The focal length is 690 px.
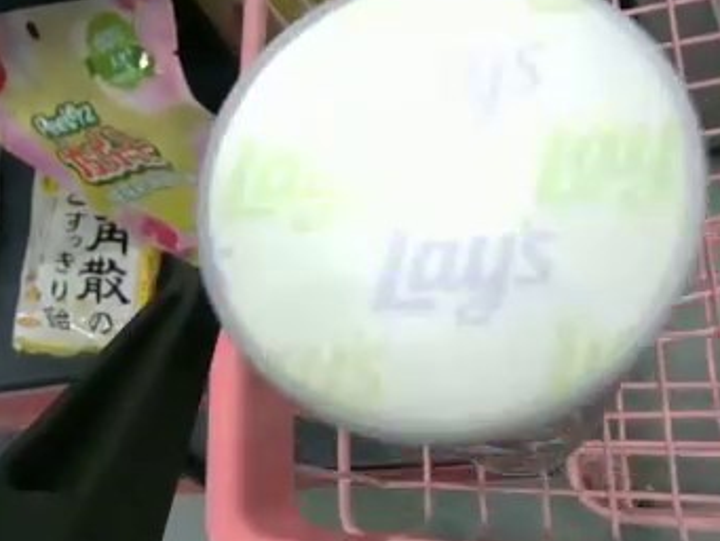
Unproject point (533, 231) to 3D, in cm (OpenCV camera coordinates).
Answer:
(2.1, -0.5, 8.3)

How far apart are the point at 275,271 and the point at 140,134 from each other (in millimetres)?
288

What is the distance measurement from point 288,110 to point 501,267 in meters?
0.039

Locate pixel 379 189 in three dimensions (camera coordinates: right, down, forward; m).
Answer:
(0.003, -0.010, 0.091)

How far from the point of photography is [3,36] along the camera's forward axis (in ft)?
1.180

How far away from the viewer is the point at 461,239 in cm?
8.6

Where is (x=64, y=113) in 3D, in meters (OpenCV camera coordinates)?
(-0.147, -0.078, 0.368)

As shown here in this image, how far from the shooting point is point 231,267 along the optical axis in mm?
94

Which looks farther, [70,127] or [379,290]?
[70,127]

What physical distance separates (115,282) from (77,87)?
0.636 ft

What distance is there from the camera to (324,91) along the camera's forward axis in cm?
9.9

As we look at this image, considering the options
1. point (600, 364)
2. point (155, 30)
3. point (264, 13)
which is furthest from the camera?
point (155, 30)

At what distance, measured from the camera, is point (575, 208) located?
3.27 inches

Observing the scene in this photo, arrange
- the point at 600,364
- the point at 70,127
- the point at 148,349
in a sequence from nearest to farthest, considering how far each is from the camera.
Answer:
1. the point at 600,364
2. the point at 148,349
3. the point at 70,127

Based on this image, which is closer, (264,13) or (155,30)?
(264,13)

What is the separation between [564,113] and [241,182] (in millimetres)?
44

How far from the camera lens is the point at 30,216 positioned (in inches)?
24.43

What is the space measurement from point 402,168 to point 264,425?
0.129 meters

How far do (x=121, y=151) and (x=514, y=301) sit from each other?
335mm

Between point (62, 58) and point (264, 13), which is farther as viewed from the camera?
point (62, 58)

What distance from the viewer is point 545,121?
0.088m

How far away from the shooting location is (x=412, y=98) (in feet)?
0.310

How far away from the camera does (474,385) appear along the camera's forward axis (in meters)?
0.080
